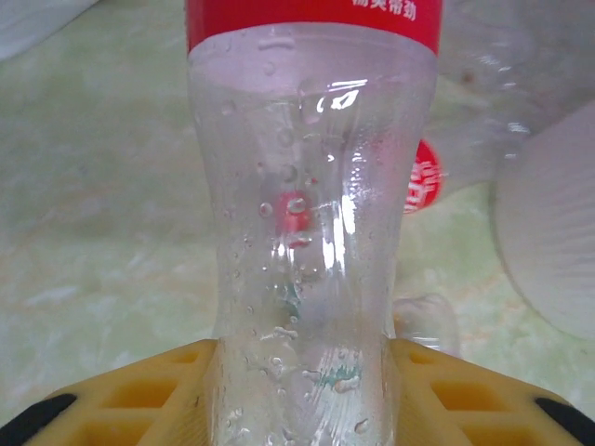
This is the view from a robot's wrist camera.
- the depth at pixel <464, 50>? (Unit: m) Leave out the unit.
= 0.407
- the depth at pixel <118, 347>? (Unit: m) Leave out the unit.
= 0.236
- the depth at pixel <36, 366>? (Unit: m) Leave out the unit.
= 0.220
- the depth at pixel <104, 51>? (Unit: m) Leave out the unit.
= 0.280
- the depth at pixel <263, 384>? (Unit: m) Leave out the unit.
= 0.069
